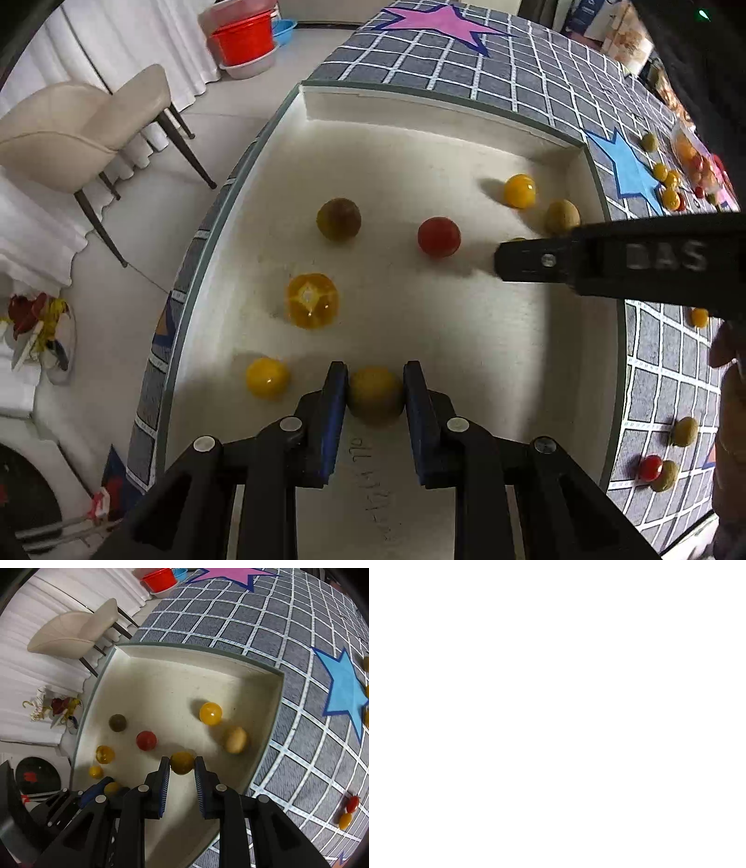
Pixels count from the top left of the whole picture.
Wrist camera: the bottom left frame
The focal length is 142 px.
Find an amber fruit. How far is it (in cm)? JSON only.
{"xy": [181, 763], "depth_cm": 11.8}
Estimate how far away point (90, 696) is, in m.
0.169
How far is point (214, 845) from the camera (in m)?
0.112
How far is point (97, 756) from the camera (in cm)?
15.4
